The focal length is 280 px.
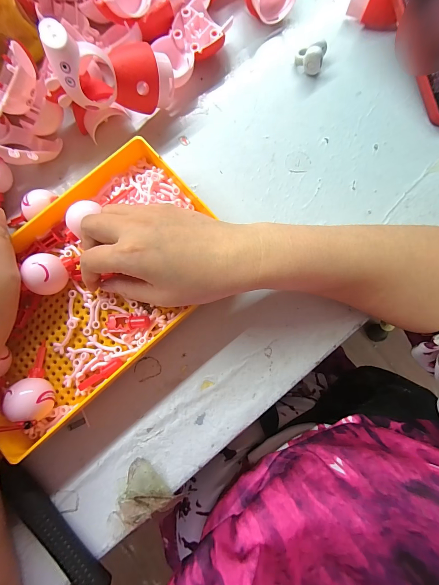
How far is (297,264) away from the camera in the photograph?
191mm

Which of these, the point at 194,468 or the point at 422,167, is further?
the point at 422,167

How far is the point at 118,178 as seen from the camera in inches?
9.93

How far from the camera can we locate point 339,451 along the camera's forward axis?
0.678 feet

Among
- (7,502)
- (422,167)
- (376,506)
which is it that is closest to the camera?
(376,506)

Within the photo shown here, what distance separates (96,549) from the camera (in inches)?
9.22

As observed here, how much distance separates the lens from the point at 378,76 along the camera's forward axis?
0.293 metres

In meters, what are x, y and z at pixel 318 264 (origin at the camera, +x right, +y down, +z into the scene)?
(0.069, -0.020, 0.193)

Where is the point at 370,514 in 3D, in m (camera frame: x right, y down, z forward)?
(0.096, 0.142, 0.176)

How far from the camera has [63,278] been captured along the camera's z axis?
0.237 meters

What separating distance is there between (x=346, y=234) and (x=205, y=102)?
8.31 inches

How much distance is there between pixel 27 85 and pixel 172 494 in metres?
0.365

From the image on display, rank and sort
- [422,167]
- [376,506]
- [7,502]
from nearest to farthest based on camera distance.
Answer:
[376,506] < [7,502] < [422,167]

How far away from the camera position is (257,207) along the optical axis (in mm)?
275

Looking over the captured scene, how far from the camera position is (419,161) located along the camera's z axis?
0.280 m

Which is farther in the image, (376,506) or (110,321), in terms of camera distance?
(110,321)

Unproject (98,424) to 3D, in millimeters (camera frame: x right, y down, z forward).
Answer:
(-110, 119, 249)

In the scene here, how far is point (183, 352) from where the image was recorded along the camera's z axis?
257mm

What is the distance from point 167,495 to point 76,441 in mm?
93

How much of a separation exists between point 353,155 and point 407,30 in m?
0.133

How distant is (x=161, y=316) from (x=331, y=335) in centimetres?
15.8

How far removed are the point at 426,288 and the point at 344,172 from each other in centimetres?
14.4

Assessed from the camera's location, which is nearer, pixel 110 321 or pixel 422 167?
pixel 110 321
